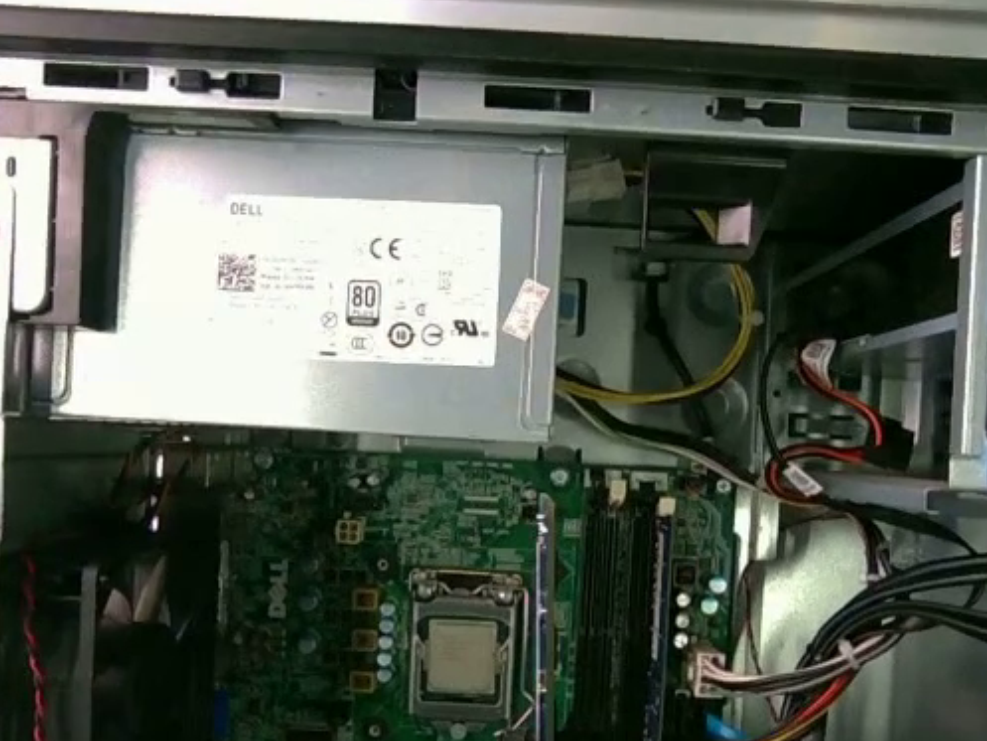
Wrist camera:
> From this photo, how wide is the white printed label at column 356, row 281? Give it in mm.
42 millimetres
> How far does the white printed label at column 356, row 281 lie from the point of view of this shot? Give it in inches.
8.2 inches
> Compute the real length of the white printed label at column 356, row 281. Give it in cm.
7.5 centimetres
